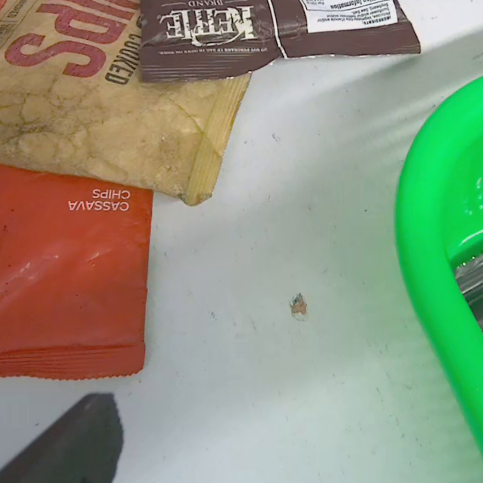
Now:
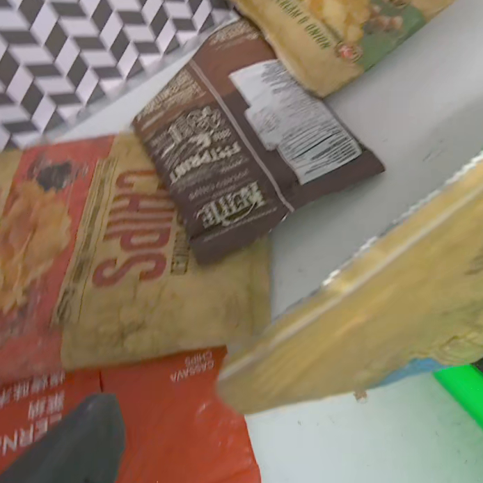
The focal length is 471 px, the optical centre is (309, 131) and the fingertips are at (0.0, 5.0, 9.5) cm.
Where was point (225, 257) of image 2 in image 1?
[181, 83]
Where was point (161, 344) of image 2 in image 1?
[65, 159]
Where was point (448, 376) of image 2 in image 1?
[434, 308]
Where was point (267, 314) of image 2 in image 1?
[213, 172]
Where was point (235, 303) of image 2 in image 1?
[175, 143]
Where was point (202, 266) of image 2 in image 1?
[149, 83]
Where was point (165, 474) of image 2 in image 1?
[27, 314]
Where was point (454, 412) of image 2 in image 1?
[412, 368]
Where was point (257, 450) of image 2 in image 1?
[150, 327]
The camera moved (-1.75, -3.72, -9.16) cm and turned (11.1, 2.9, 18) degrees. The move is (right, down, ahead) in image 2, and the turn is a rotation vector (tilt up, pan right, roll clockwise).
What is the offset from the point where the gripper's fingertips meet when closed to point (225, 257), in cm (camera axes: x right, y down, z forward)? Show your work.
Same point in image 1: (181, 83)
Lens distortion: small
With the camera's turn undone = (181, 83) rotated by (-11.1, -2.9, -18) degrees = (160, 220)
Parallax in x = 160 - 225 = -65 px
Pixels from centre = 160 - 309 = -149 px
Depth = (focal length * move right - pixels from centre * move ahead) / parallax = (471 * (-1.75) - (-149) * (-9.16)) / (-65) = (-824.25 - 1364.84) / (-65) = -2189.09 / (-65) = 33.7 cm
Right of the camera ~ -6.1 cm
Down from the camera ~ 8.5 cm
From the fingertips = (right, down, depth) - fingertips = (-6.1, 8.5, 33.7) - (0.0, 5.0, 9.5) = (-6.1, 3.5, 24.2) cm
Is that point where the fingertips would close? no
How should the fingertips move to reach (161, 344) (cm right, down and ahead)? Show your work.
Same point in image 1: (65, 159)
Lens distortion: small
With the camera's turn undone = (65, 159) rotated by (-11.1, -2.9, -18) degrees = (59, 339)
Parallax in x = 59 - 161 = -102 px
Pixels from centre = 59 - 309 = -250 px
Depth = (focal length * move right - pixels from centre * move ahead) / parallax = (471 * (-1.75) - (-250) * (-9.16)) / (-102) = (-824.25 - 2290) / (-102) = -3114.25 / (-102) = 30.5 cm
Right of the camera ~ -9.7 cm
Down from the camera ~ 13.0 cm
From the fingertips = (right, down, depth) - fingertips = (-9.7, 13.0, 30.5) - (0.0, 5.0, 9.5) = (-9.7, 8.0, 21.0) cm
Is that point where the fingertips would close? no
